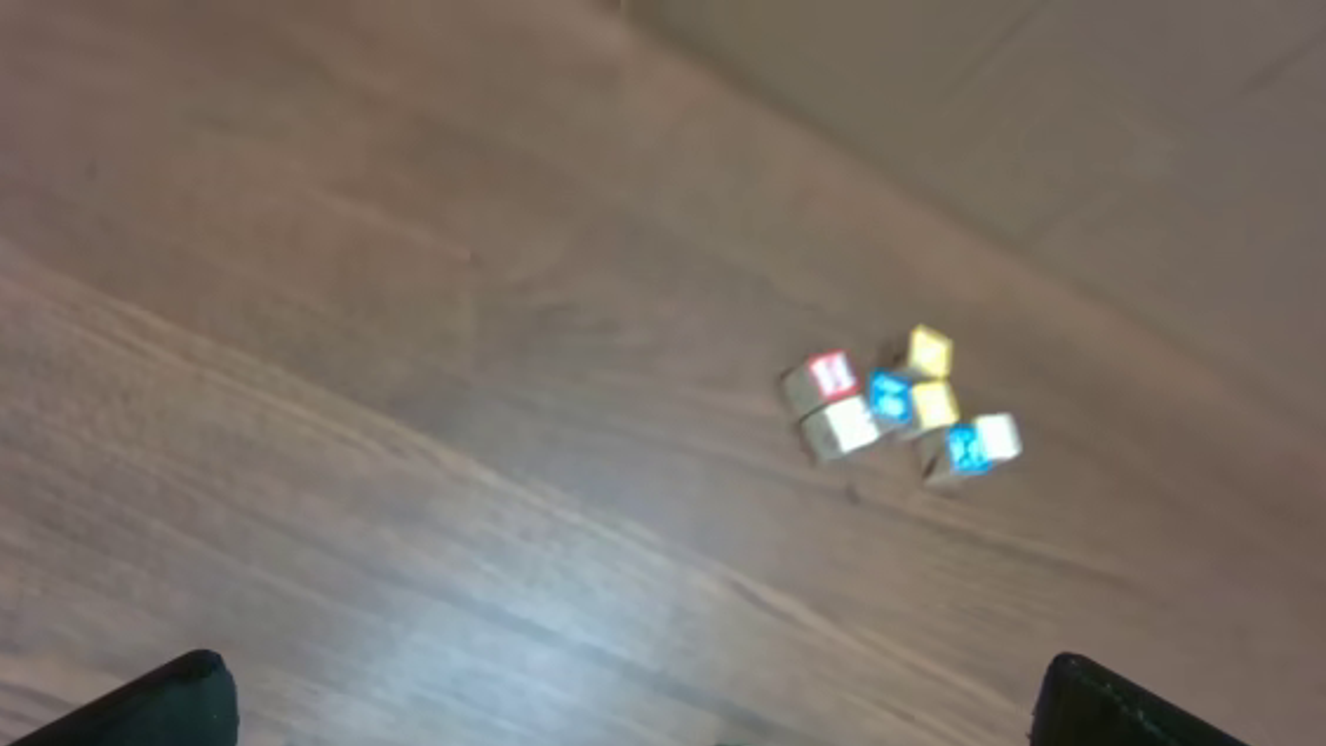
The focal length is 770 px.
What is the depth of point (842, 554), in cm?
48.4
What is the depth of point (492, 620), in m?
0.394
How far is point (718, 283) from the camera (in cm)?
52.4
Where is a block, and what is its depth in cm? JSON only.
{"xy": [821, 380], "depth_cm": 48.6}
